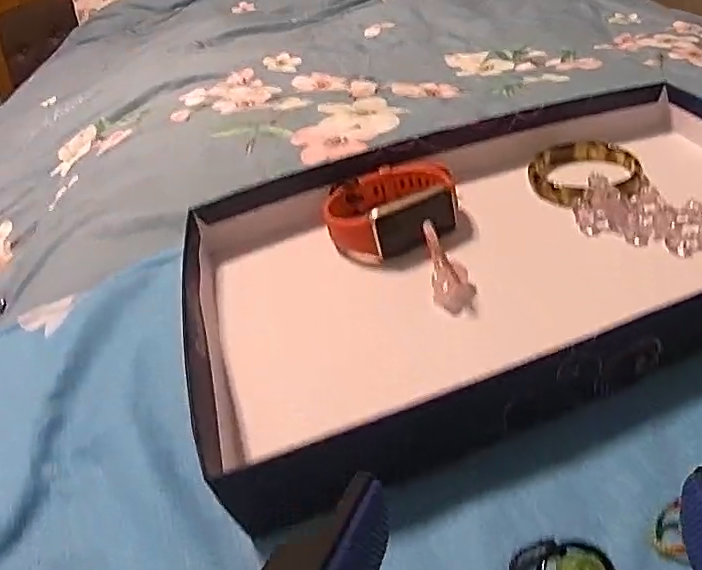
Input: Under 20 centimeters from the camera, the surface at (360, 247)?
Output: no
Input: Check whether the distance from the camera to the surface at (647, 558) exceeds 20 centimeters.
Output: no
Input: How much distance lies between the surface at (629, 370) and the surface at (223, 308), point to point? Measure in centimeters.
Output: Straight line: 18.5 centimeters.
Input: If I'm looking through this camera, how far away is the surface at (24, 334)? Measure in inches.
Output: Estimated at 12.7 inches.
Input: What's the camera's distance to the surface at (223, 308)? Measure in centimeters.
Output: 29.0 centimeters.
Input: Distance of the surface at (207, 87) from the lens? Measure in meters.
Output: The camera is 0.796 meters from the surface at (207, 87).
